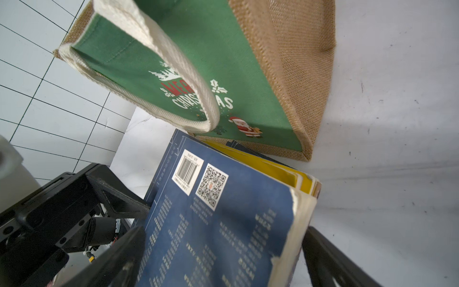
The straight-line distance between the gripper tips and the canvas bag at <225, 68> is 11.1 cm.
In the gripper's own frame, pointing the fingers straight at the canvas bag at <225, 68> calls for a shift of 0.1 cm to the right and 8.1 cm up.
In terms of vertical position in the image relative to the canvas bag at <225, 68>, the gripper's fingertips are further down.
